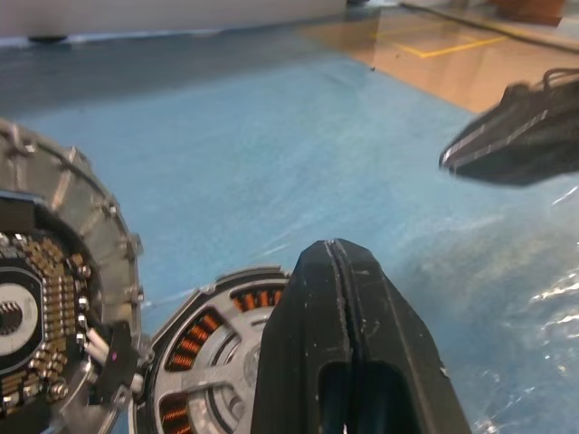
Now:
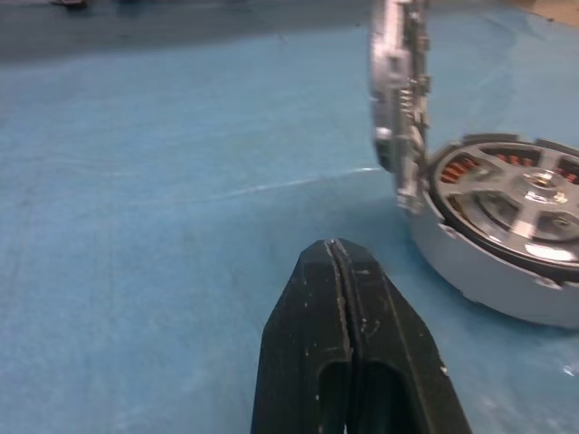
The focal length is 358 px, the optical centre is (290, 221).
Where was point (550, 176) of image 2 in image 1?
hidden
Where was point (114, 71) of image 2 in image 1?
out of view
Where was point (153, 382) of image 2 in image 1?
out of view
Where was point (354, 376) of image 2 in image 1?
on the gripper
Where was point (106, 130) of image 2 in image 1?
out of view
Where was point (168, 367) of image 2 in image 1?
out of view
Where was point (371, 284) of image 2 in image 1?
on the gripper
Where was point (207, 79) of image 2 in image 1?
out of view
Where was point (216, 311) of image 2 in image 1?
out of view
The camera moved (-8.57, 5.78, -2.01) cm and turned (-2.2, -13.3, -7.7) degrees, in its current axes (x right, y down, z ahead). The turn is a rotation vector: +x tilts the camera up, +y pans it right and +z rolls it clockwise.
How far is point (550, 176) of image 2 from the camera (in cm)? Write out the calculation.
Match in image 1: hidden, so can't triangulate
Estimated depth ≈ 14.9 cm
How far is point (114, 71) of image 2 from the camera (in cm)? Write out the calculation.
Match in image 1: out of view, so can't triangulate
Estimated depth ≈ 31.8 cm
